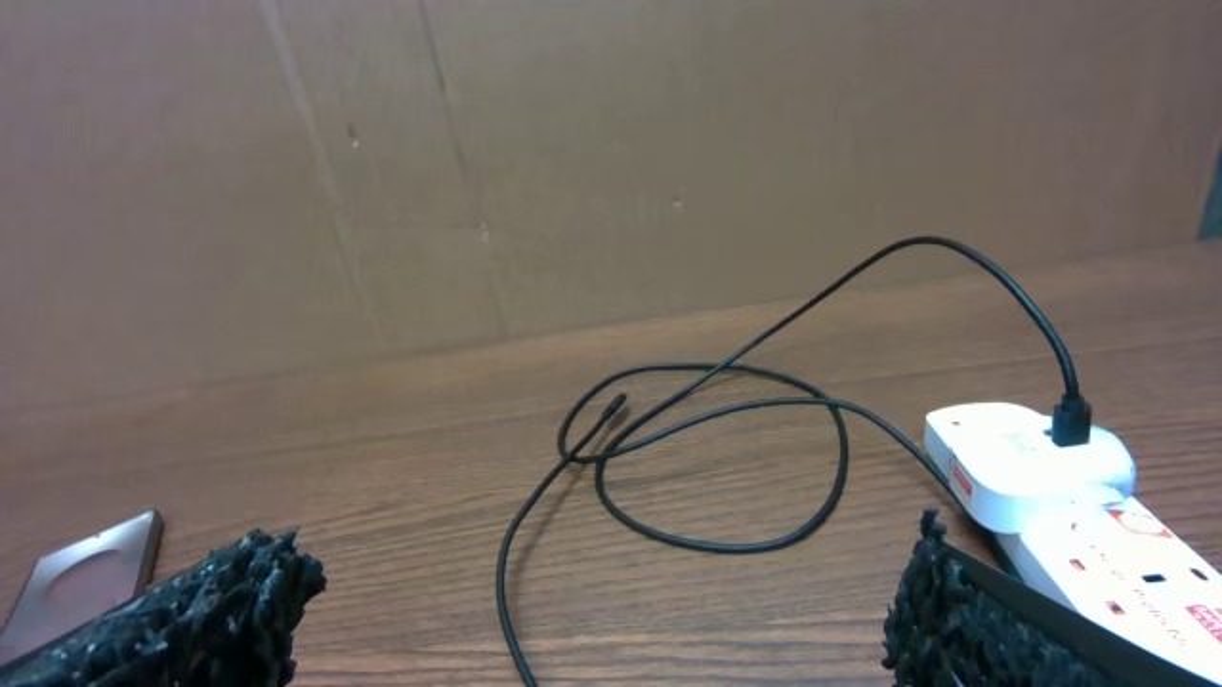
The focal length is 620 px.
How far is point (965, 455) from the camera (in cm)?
30.7
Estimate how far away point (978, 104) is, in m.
0.543
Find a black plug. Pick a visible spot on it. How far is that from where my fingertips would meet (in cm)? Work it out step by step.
Where the fingertips would meet: pixel (604, 568), depth: about 9.5 cm
Black plug: pixel (1072, 413), depth: about 28.1 cm
Ahead = object depth - fingertip depth = 28.1 - 9.5 = 18.6 cm
Right of the fingertips: about 21.4 cm
Down from the fingertips: about -0.2 cm
Straight-line distance = sqrt(ahead^2 + right^2 + down^2) = sqrt(18.6^2 + 21.4^2 + (-0.2)^2) = 28.4 cm
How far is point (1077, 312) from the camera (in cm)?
48.4
